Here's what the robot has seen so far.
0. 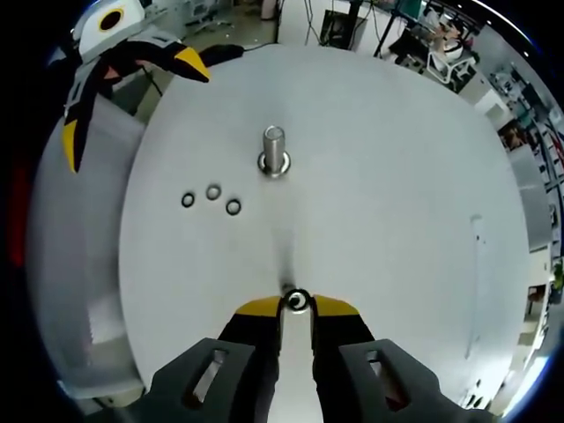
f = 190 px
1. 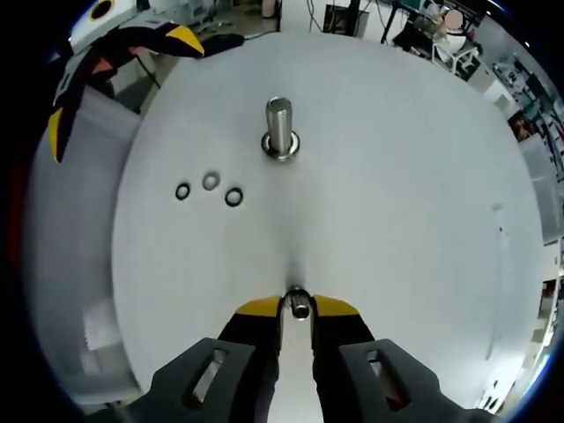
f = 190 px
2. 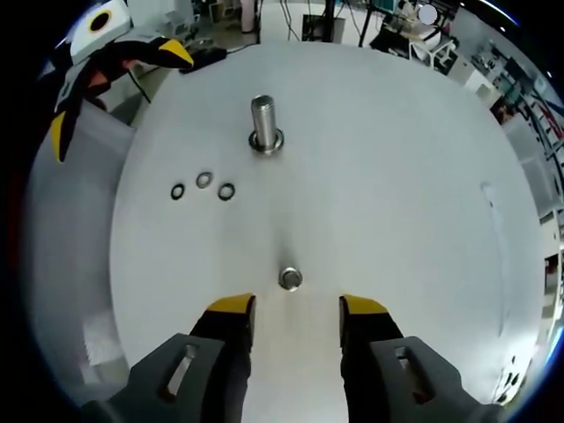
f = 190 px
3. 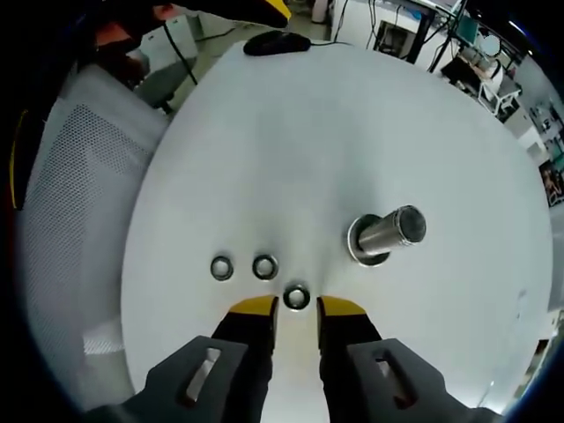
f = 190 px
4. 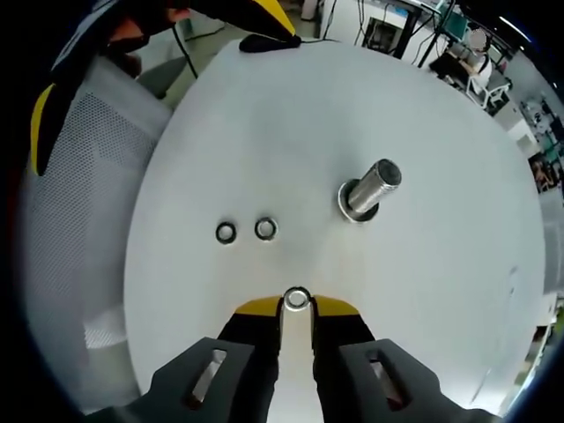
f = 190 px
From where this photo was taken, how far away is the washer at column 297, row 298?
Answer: 12.3 centimetres.
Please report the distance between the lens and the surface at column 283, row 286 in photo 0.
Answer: 18.3 centimetres.
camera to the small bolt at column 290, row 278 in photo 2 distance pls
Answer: 15.1 centimetres.
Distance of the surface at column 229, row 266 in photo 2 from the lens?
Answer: 15.4 centimetres.
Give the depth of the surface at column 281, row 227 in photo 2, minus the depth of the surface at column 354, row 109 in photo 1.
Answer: -3.2 centimetres.
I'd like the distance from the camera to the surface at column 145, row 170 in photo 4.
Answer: 17.6 centimetres.
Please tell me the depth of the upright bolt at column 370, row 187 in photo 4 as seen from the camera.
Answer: 10.5 centimetres.
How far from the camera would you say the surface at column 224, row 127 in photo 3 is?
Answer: 17.2 centimetres.
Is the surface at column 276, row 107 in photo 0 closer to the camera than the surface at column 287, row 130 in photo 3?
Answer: Nope.
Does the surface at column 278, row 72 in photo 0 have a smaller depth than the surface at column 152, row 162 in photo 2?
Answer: Nope.
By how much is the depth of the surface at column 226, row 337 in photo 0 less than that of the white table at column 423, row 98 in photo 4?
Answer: 14.6 centimetres.
